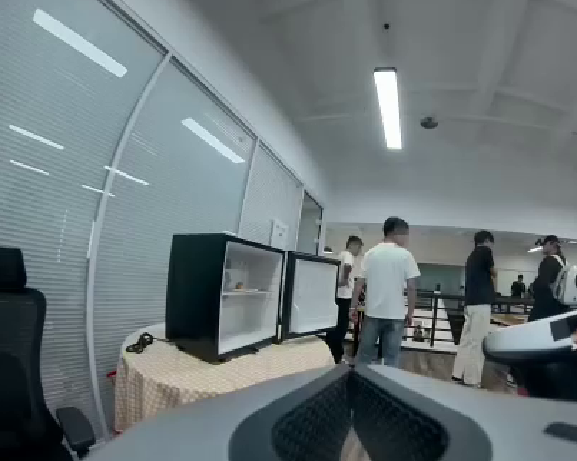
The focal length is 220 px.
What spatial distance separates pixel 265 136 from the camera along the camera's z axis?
2.264 metres

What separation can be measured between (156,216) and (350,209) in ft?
10.094

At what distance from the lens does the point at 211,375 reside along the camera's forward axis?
2.079 feet

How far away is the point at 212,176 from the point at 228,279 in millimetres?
973

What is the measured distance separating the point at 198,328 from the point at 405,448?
884mm

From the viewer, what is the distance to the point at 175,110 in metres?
1.382

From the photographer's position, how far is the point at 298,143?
2891 mm

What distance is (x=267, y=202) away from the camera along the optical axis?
2.364 meters

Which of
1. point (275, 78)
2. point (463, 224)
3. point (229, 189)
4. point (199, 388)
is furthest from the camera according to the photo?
point (463, 224)

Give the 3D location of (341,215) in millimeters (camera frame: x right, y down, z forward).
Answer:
(928, -282, 3793)

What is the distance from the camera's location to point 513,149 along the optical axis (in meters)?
2.484

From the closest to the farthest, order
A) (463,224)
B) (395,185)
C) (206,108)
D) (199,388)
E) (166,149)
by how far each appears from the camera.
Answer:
(199,388) < (166,149) < (206,108) < (463,224) < (395,185)

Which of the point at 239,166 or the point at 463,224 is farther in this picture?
the point at 463,224

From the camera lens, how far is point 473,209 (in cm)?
273.3

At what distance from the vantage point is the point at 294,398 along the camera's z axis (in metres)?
0.069

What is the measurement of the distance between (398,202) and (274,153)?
223.2 centimetres

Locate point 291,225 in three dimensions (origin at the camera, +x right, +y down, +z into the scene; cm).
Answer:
(3.4, -6.6, 282.8)

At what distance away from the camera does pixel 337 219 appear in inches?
150.27

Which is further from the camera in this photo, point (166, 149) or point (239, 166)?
point (239, 166)

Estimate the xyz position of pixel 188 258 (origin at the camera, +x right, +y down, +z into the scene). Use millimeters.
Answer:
(-412, 105, 882)

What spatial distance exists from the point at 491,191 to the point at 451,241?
4.936 feet

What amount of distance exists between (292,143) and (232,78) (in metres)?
1.150

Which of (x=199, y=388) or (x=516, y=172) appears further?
(x=516, y=172)
